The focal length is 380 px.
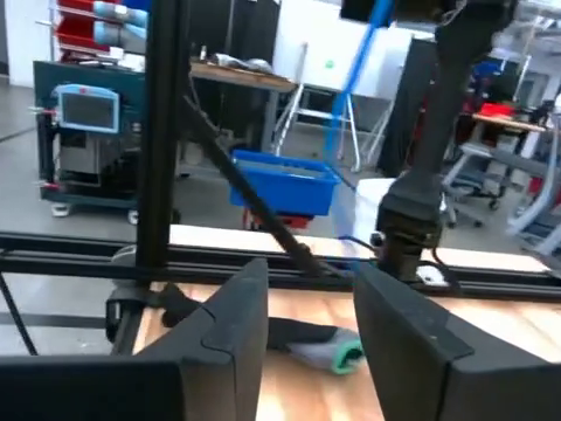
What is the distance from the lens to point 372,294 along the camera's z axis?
0.09 meters

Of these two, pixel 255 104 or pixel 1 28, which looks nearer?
pixel 255 104

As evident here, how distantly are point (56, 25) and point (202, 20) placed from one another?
1.34 metres

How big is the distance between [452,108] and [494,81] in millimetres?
4537

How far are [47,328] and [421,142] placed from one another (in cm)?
147.6

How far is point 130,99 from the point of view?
6.716 ft

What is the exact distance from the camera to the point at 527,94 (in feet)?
14.71

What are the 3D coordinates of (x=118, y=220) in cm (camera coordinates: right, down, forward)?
(-98.2, 6.0, 227.7)

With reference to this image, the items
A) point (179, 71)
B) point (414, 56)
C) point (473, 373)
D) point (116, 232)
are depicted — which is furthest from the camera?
point (414, 56)

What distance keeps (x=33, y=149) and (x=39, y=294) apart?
7.227 feet

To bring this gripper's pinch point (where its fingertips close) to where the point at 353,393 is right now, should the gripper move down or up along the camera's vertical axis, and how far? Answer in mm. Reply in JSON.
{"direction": "down", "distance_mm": 159}

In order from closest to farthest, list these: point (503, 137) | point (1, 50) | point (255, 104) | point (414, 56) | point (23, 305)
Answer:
point (23, 305), point (255, 104), point (503, 137), point (414, 56), point (1, 50)

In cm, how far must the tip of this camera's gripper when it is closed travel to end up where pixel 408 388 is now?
4.3

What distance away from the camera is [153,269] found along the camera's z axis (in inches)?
18.82

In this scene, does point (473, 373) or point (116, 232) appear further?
point (116, 232)

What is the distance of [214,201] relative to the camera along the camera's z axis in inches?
108.26

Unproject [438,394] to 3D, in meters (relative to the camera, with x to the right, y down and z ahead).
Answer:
(0.026, 0.030, 0.062)

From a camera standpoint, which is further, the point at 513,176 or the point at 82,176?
the point at 513,176

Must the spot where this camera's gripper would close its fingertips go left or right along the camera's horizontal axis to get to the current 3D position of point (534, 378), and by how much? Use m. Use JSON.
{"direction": "right", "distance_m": 0.019}

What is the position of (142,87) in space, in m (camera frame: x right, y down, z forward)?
(-0.746, -0.663, 2.024)

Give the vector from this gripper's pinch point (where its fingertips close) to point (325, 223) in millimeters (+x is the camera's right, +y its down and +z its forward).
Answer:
(305, 76, 2559)

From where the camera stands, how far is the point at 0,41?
4777mm

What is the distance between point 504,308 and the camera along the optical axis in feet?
1.90

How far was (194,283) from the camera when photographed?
0.50 m

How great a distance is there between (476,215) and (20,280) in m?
3.52

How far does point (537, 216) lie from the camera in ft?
6.52

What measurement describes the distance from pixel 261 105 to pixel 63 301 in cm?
202.1
